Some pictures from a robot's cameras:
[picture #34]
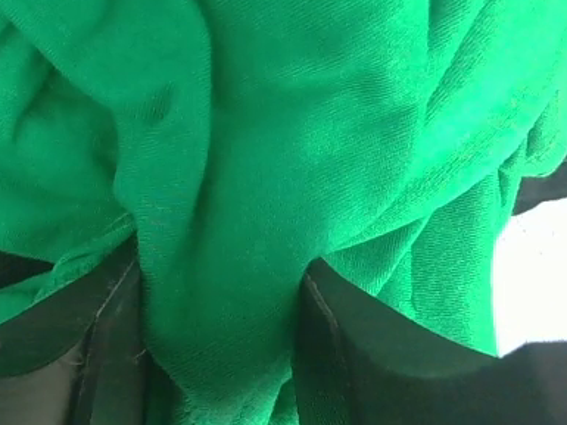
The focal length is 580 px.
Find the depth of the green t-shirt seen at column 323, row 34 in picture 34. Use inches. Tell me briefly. The green t-shirt seen at column 323, row 34 in picture 34 sits about 4.1 inches away.
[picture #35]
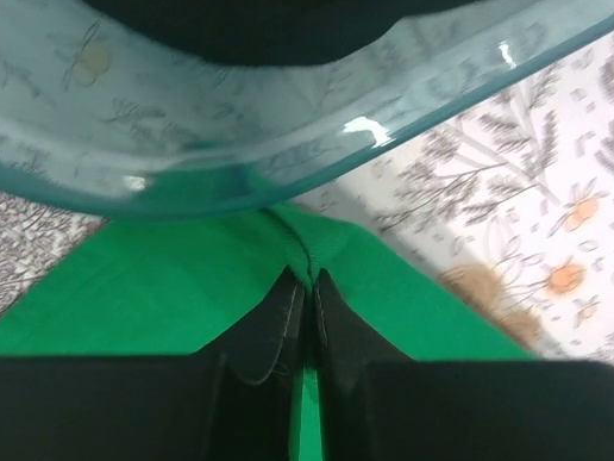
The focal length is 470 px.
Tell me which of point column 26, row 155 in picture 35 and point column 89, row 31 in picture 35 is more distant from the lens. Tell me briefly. Point column 89, row 31 in picture 35, it's more distant.
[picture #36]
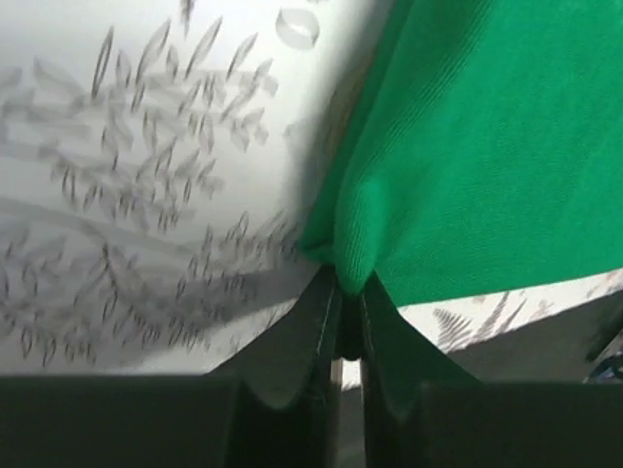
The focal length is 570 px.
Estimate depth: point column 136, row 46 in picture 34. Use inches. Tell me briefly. 4.3 inches.
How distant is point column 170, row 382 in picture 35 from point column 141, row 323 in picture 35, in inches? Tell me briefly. That's roughly 7.8 inches.
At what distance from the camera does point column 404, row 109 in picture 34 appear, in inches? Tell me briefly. Close to 4.4 inches.
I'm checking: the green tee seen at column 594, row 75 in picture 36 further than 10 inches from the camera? no
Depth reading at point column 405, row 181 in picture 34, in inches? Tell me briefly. Approximately 4.9 inches.
